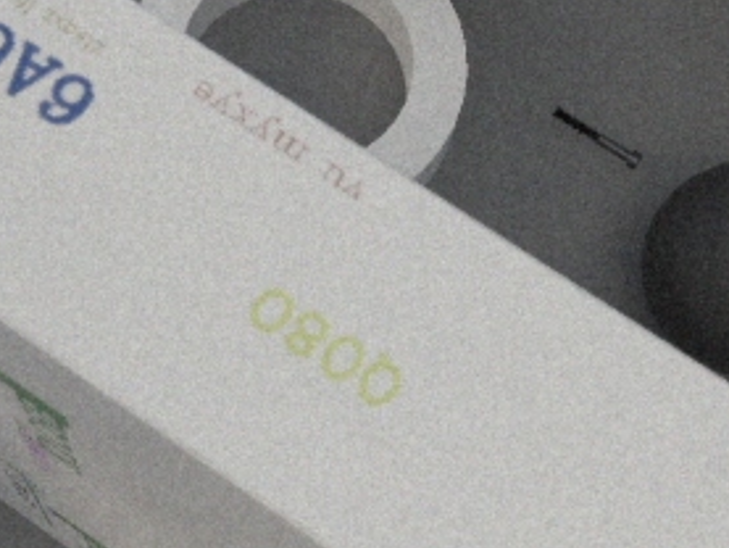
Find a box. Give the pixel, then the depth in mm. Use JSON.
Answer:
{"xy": [369, 436], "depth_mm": 238}

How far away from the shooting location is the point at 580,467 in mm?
239

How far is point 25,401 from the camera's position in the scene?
0.293 m

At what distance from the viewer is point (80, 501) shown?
14.57 inches

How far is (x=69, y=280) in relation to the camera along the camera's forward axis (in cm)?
24.1

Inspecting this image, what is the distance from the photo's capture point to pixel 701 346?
48.7 centimetres

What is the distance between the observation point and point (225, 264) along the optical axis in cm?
24.4

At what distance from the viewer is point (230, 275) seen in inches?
9.60
